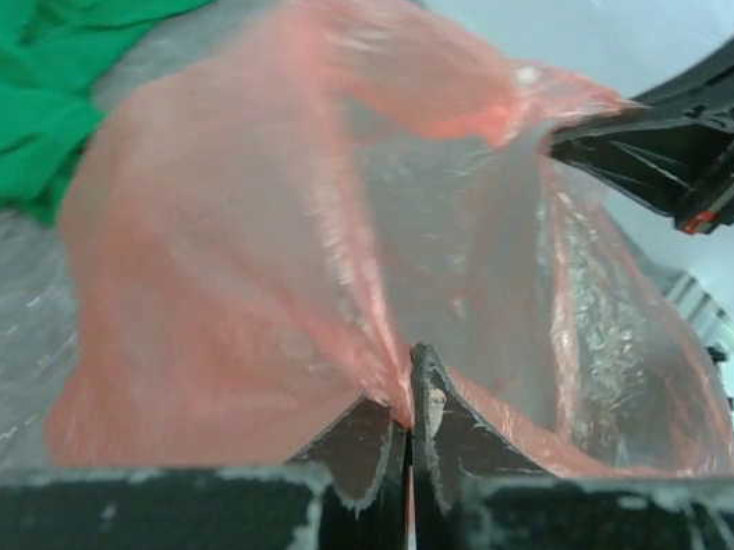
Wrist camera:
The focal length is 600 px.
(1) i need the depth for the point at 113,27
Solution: Estimated at 62 cm.
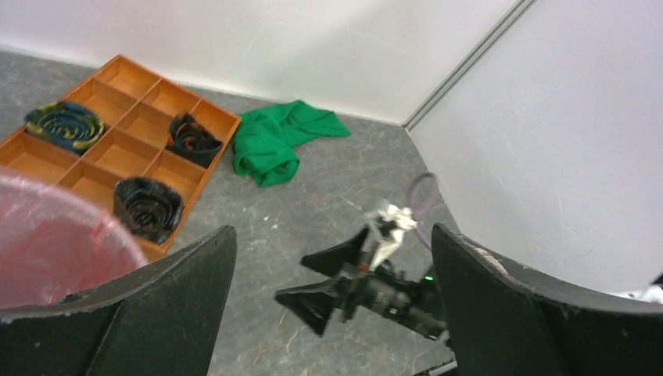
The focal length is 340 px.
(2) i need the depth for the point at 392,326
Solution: Estimated at 68 cm.
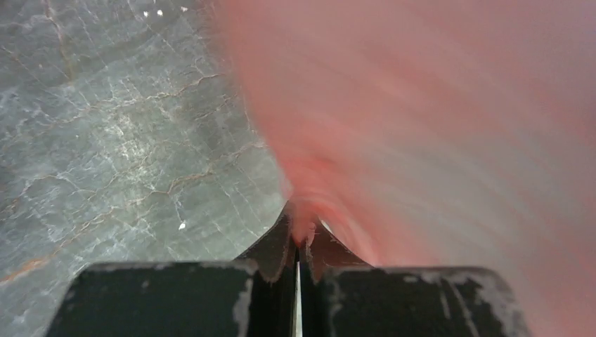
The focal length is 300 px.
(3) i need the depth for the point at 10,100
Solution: Estimated at 16 cm.
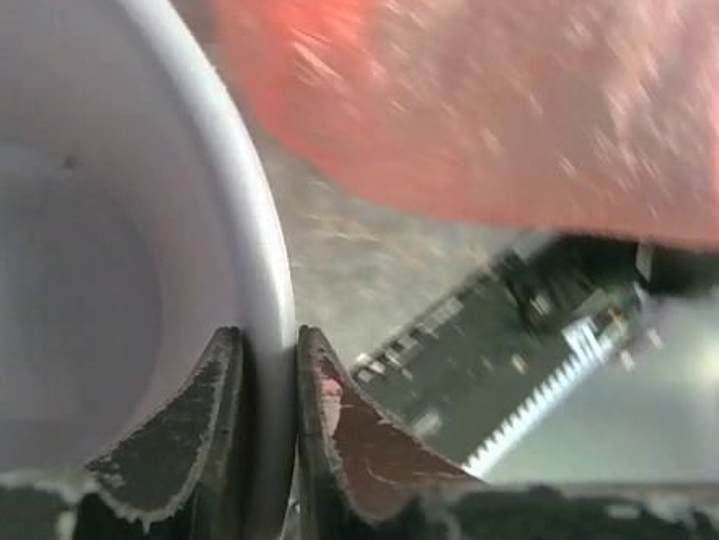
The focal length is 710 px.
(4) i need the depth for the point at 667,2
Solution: Estimated at 30 cm.
